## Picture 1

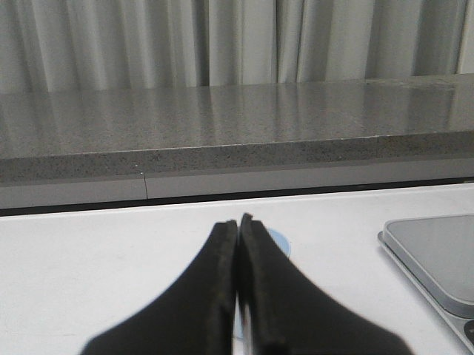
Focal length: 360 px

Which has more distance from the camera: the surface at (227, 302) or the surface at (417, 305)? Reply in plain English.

The surface at (417, 305), it's more distant.

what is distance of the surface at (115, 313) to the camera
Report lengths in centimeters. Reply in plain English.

I'd estimate 37.3 cm.

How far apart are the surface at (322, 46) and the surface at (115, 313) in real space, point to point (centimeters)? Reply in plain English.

Looks like 103.8 cm.

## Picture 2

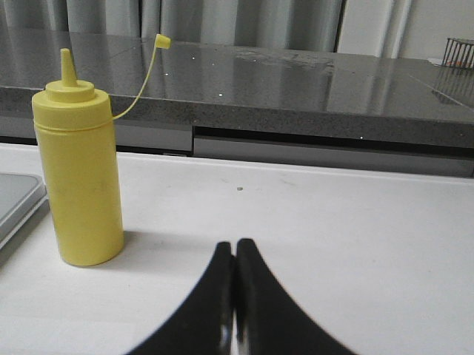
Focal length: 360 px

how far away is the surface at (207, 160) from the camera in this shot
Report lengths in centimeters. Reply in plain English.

Depth: 59.3 cm.

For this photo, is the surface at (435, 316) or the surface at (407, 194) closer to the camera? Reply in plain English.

The surface at (435, 316) sits closer.

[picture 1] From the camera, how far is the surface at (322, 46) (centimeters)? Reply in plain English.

I'd estimate 117.5 cm.

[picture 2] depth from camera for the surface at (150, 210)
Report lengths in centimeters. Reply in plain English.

Its depth is about 45.6 cm.

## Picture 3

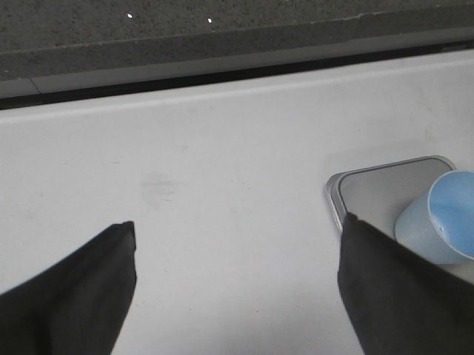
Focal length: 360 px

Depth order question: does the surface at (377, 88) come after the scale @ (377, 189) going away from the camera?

Yes.

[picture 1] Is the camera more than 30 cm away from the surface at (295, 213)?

Yes.

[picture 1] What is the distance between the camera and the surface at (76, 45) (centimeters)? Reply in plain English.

I'd say 109.7 cm.

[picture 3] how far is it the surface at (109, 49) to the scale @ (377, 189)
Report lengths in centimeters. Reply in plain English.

I get 31.9 cm.

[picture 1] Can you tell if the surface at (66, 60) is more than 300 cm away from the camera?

No.

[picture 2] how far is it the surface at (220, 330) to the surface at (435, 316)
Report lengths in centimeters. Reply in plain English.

Best guess: 33.7 cm.

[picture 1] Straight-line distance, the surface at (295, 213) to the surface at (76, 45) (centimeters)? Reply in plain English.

Approximately 89.9 cm.

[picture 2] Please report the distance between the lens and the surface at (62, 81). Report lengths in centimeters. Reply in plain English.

I'd estimate 30.3 cm.

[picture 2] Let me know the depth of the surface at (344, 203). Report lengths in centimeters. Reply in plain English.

Maybe 50.0 cm.

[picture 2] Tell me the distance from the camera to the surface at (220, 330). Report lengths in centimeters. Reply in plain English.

6.8 cm, roughly.

